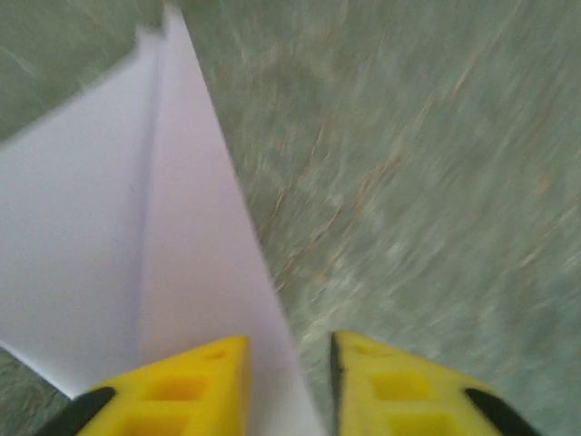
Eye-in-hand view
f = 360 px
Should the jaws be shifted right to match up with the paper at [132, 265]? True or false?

false

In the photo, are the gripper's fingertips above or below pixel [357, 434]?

above

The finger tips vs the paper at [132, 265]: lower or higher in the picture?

lower

